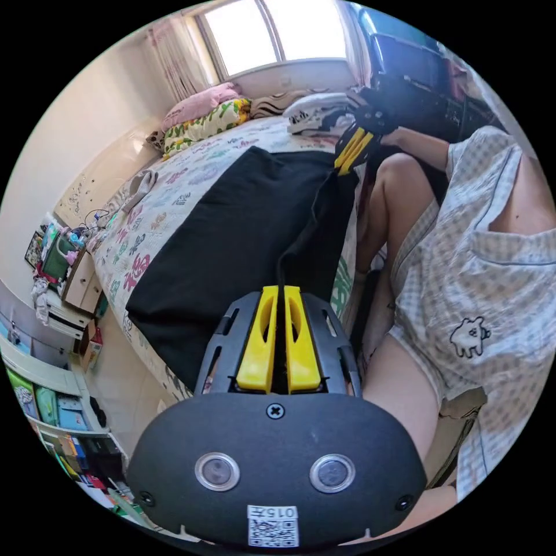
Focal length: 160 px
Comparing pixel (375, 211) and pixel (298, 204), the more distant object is pixel (375, 211).
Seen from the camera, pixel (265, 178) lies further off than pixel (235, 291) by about 15 cm.
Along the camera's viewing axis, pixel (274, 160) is 45 cm out.
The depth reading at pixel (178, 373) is 20 cm.
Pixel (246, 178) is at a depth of 42 cm.
